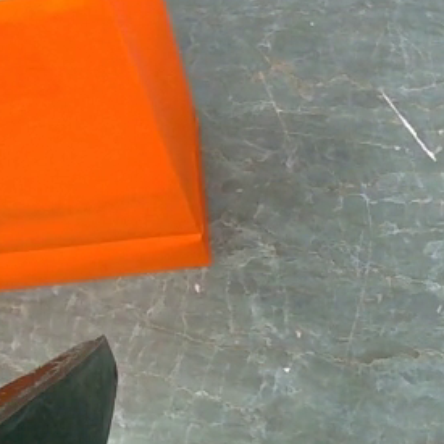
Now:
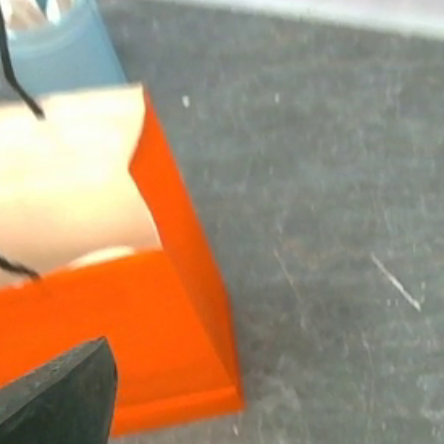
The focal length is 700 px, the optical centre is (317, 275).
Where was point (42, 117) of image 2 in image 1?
out of view
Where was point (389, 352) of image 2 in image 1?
[394, 210]
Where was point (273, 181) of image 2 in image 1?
out of view
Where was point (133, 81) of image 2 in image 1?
out of view
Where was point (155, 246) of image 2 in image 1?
out of view
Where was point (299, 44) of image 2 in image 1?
out of view
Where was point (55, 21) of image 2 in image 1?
out of view
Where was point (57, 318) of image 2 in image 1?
out of view
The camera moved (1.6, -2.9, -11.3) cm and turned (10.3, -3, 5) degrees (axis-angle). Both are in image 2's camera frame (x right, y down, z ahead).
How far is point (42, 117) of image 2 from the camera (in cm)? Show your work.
Match in image 1: out of view, so can't triangulate
Estimated depth ≈ 39.1 cm
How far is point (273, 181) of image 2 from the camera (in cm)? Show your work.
Match in image 1: out of view, so can't triangulate
Estimated depth ≈ 68.3 cm
